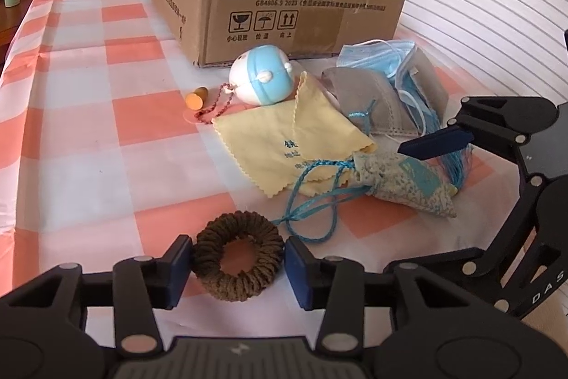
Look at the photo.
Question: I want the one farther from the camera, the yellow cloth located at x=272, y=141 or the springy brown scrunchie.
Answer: The yellow cloth.

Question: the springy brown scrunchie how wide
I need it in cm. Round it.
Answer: About 4 cm across.

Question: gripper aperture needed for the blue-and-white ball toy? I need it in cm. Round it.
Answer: 5 cm

